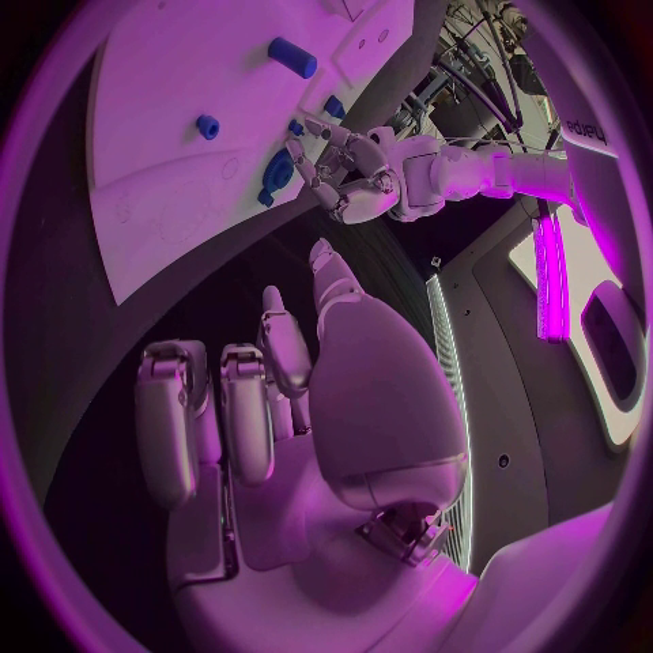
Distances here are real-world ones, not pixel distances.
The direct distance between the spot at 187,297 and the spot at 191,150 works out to 0.213 m.
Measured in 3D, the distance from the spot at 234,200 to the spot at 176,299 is 0.153 m.
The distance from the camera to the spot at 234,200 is 0.212 m.
